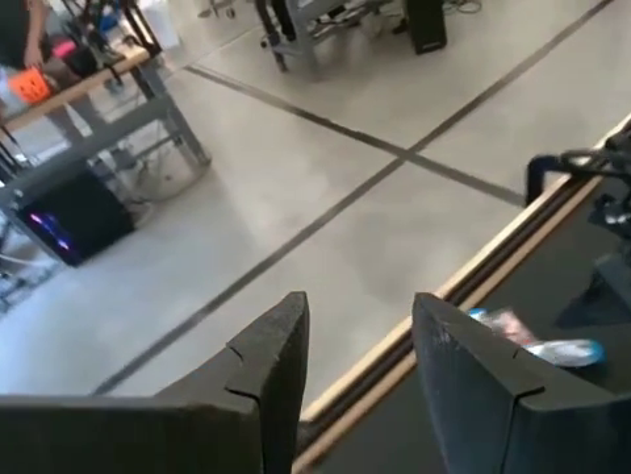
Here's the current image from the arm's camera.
Relative to the spot at x=441, y=246, the spot at x=129, y=249 is further back by 84 cm.
In the depth comparison of the spot at x=472, y=379 and the spot at x=438, y=182, the closer one is the spot at x=472, y=379.
For the spot at x=472, y=123 versus the spot at x=497, y=408, closer to the camera is the spot at x=497, y=408.
Looking through the camera, the spot at x=381, y=48 is about 362 cm away.
The distance separating the spot at x=381, y=48 and the spot at x=472, y=379 is roughly 394 cm.
